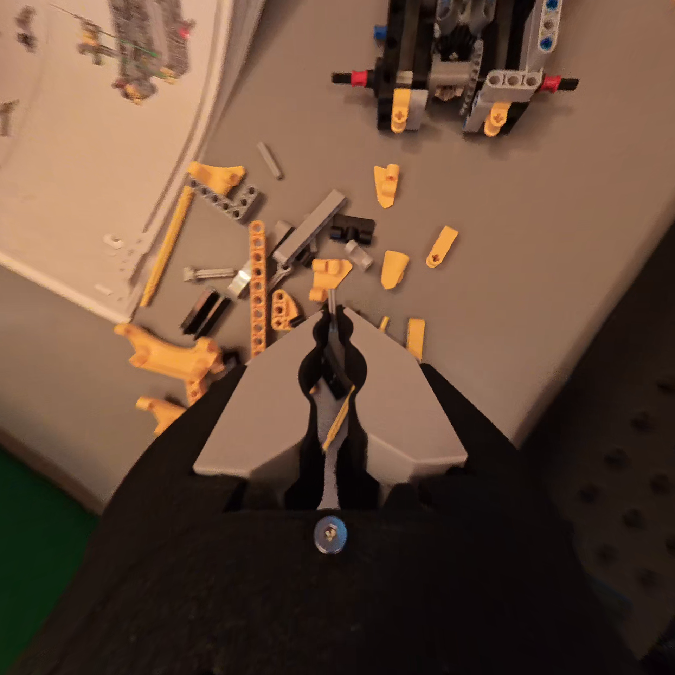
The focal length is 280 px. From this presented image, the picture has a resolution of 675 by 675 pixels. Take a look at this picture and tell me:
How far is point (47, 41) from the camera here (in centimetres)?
17.7

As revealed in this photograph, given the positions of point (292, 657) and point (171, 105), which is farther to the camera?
point (171, 105)

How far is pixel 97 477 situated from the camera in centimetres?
18.4

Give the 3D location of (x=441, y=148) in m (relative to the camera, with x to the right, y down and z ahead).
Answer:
(0.060, -0.110, 0.164)

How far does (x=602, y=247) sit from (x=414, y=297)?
10.6 cm

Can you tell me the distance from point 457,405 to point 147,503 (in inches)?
3.06

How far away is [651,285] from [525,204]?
0.07 meters

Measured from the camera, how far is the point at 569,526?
141 mm

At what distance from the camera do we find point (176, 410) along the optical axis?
0.17 metres

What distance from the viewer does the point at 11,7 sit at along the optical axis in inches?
6.94

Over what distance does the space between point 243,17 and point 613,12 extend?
20.5cm

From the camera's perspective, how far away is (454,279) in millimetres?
165

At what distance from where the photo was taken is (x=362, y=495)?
170mm

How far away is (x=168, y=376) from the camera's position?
0.590 ft

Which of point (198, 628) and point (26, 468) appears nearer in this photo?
point (198, 628)

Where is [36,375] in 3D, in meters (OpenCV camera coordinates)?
(-0.199, 0.025, 0.186)

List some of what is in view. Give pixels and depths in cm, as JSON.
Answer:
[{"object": "long yellow holed beam", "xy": [258, 288], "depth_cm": 16.5}, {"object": "open instruction booklet", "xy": [91, 146], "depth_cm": 17.9}]

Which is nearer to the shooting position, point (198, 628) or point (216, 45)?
point (198, 628)
